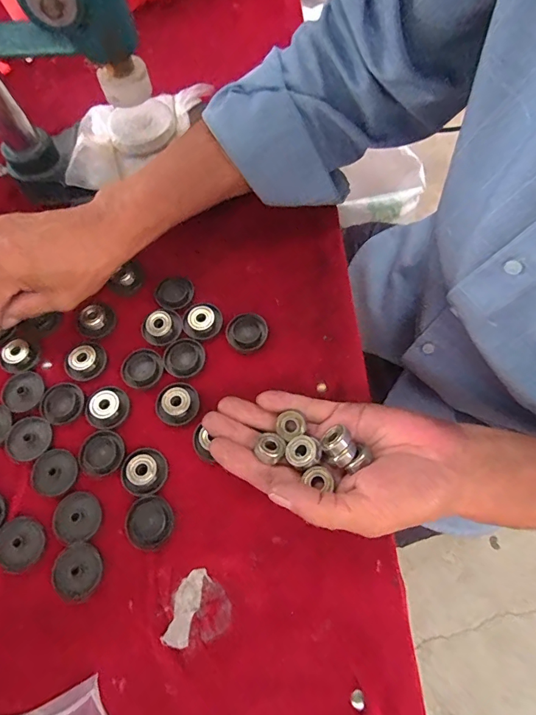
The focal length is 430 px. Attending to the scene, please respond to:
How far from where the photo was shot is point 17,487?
310mm

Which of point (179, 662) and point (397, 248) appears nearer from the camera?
point (179, 662)

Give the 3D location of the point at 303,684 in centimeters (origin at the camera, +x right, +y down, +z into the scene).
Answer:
(2.2, 20.3, 26.6)

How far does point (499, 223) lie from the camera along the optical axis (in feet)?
0.92

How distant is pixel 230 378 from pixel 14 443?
0.17m

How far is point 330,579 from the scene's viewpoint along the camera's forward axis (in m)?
0.29

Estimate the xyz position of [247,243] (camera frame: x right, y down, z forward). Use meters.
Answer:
(-0.019, -0.105, 0.395)

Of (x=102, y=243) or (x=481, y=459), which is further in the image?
(x=102, y=243)

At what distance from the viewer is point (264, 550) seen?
29.1 centimetres

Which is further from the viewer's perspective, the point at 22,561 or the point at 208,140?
the point at 208,140

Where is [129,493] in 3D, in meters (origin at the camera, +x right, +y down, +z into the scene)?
(-0.100, 0.097, 0.307)

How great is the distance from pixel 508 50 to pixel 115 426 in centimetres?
35.4

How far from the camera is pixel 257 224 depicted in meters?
0.40

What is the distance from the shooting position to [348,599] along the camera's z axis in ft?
0.93

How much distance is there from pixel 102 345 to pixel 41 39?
223 millimetres

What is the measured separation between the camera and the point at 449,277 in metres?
0.36

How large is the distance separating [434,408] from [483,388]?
0.06 meters

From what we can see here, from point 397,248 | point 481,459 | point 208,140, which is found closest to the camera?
point 481,459

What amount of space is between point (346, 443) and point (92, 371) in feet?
0.69

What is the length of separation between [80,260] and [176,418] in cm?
13.7

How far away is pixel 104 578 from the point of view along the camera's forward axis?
0.940ft

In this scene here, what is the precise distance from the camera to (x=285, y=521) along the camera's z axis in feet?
0.98

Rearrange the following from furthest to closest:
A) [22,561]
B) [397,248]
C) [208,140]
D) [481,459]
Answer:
[397,248]
[208,140]
[22,561]
[481,459]
